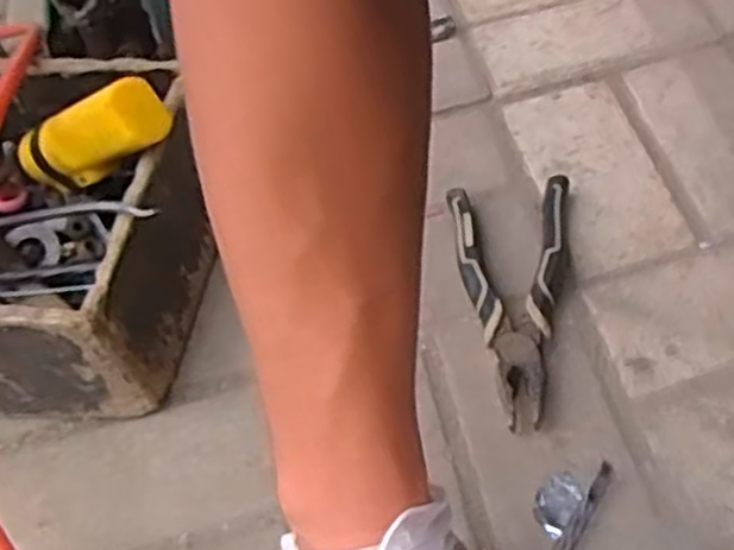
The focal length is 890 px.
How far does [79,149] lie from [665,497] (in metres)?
0.406

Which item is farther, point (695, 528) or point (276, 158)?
point (695, 528)

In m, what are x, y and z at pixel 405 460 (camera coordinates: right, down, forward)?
(0.014, 0.068, 0.322)

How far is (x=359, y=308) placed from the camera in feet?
1.009

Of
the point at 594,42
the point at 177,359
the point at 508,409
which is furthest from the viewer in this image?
the point at 594,42

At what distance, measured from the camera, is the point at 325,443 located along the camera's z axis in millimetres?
316

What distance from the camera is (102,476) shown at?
0.554m

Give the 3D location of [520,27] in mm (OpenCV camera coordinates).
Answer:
(130, -206, 747)

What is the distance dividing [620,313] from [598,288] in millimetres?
25

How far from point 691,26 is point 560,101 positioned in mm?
135

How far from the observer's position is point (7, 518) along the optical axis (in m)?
0.544

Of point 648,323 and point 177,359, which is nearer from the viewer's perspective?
point 648,323

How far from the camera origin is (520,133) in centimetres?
66.9

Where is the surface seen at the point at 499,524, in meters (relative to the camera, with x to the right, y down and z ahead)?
(0.072, 0.137, 0.474)

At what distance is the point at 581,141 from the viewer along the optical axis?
2.136 feet

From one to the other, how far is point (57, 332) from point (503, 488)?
0.255 metres

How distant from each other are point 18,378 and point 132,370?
2.63 inches

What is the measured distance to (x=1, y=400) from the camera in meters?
0.575

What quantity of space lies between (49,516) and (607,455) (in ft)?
1.066

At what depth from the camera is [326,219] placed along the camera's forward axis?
0.983ft

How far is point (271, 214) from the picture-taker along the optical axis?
30.1cm

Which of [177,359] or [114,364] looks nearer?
[114,364]

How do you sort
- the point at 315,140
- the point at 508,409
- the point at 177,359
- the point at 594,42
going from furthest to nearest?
the point at 594,42 → the point at 177,359 → the point at 508,409 → the point at 315,140
